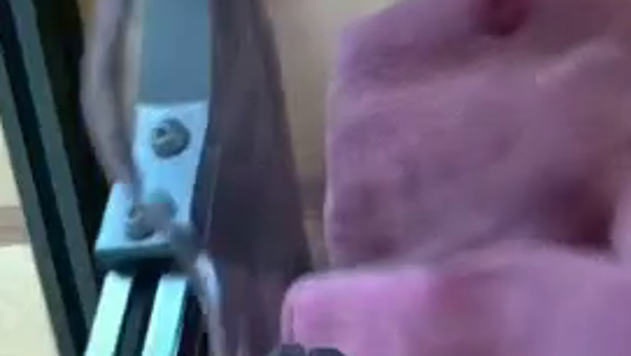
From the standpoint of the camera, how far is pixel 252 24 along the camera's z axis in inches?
7.45

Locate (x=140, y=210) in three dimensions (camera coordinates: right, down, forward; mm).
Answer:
(-34, 6, 145)

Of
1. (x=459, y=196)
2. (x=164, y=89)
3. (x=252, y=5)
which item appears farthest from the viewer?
(x=252, y=5)

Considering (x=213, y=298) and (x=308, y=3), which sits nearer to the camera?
(x=213, y=298)

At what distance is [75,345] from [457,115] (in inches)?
5.84

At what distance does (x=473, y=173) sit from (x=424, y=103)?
0.016 meters

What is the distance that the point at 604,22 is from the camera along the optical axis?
0.458ft

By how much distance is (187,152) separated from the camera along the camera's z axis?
151 mm

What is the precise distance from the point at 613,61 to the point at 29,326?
198 millimetres

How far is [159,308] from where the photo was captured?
0.140m

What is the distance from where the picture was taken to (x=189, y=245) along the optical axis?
0.140 meters

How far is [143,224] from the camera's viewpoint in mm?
144

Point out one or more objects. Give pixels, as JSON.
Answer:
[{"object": "soft red cap", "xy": [618, 226]}]

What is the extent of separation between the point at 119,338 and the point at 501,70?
0.280 feet

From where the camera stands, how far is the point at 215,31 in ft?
0.559

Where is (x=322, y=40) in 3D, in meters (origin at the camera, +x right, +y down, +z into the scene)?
(0.001, -0.034, 0.195)

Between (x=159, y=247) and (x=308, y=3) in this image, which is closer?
(x=159, y=247)

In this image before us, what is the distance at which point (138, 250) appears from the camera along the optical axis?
0.472ft
